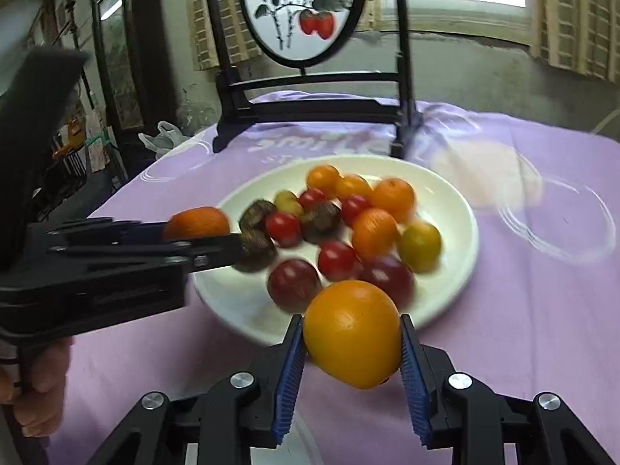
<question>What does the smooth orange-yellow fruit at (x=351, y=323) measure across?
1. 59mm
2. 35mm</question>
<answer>2</answer>
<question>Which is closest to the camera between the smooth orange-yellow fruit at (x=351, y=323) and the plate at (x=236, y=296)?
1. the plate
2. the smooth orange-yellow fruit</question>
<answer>2</answer>
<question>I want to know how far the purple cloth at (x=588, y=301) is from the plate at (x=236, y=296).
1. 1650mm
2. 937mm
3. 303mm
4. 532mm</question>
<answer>3</answer>
